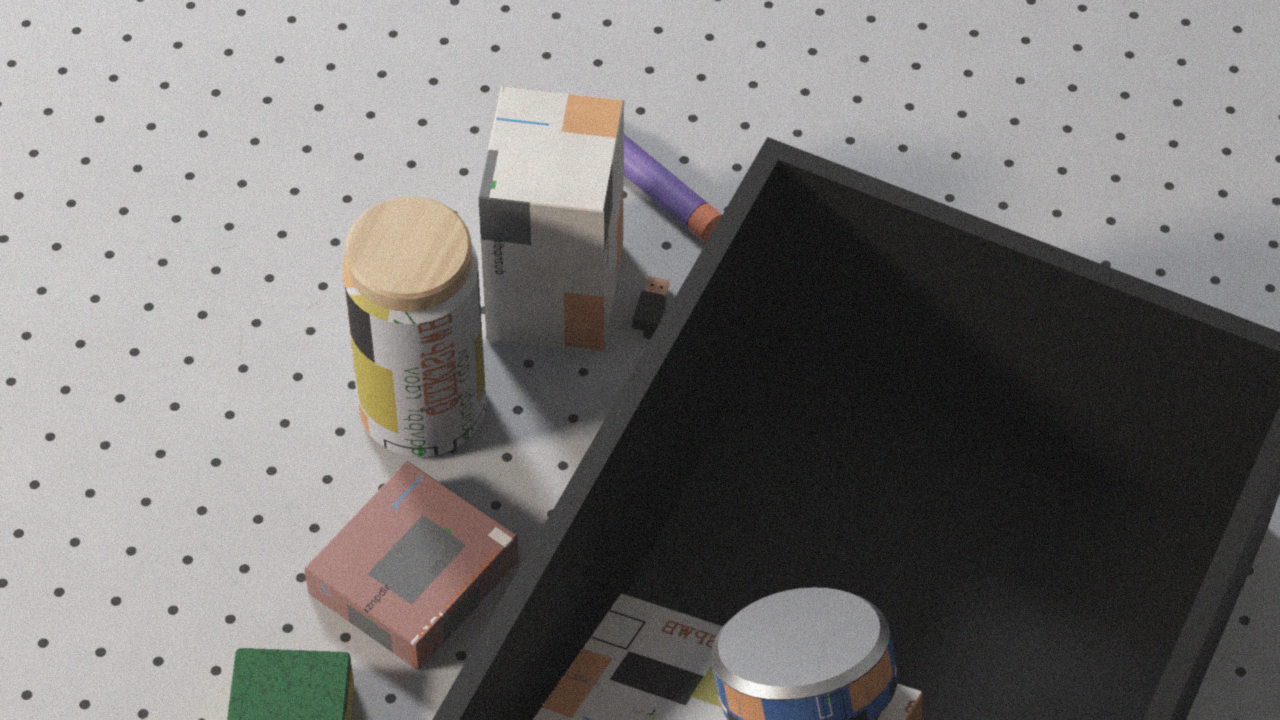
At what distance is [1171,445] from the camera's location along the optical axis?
1.648 meters

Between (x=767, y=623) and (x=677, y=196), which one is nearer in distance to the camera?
(x=767, y=623)

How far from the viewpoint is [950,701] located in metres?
1.625

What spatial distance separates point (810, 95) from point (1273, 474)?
1.465 feet

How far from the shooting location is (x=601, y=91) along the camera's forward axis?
1.846m

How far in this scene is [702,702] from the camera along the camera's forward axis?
151.9 centimetres

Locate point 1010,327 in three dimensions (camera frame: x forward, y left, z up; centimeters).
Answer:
(163.0, -19.0, 1.7)

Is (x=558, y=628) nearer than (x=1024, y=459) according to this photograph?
Yes

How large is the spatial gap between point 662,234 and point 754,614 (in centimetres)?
34.1

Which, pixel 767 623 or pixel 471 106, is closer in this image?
pixel 767 623

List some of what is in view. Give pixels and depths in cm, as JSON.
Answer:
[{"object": "jar", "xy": [415, 326], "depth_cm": 159.6}, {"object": "marker", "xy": [669, 191], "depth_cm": 178.4}]

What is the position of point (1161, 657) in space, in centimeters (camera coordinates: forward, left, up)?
(164.0, -27.0, -15.4)

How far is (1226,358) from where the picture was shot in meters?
1.568

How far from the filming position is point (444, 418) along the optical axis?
65.90 inches

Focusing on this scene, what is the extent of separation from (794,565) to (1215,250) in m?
0.319

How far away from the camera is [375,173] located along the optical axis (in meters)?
1.811

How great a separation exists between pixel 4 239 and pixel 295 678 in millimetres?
347

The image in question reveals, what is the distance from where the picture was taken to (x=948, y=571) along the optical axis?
5.469 ft
